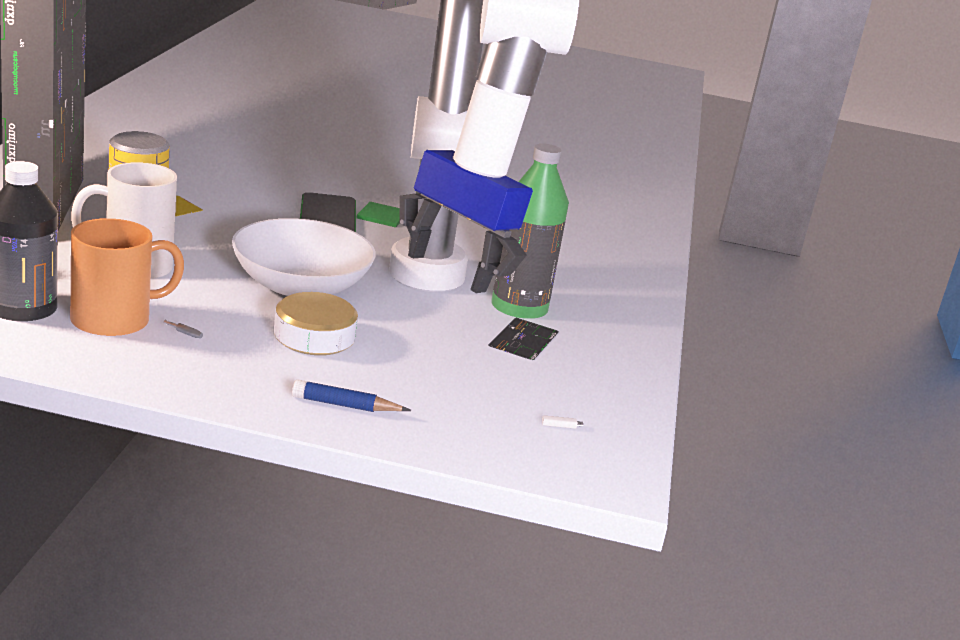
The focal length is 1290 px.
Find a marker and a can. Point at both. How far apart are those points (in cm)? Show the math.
Marker: at (343, 397), depth ~ 122.4 cm
Can: at (315, 323), depth ~ 130.3 cm
Gap in the image plane ~ 7.9 cm
Depth gap = 130.3 - 122.4 = 7.9 cm
Distance = sqrt(gap in the image plane**2 + depth gap**2) = sqrt(7.9**2 + 7.9**2) = 11.2 cm
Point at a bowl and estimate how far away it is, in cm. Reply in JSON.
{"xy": [302, 255], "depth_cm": 150.4}
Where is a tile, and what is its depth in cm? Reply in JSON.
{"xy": [380, 214], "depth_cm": 167.0}
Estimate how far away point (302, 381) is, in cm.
123.1
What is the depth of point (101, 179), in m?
1.650
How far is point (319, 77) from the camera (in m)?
2.200
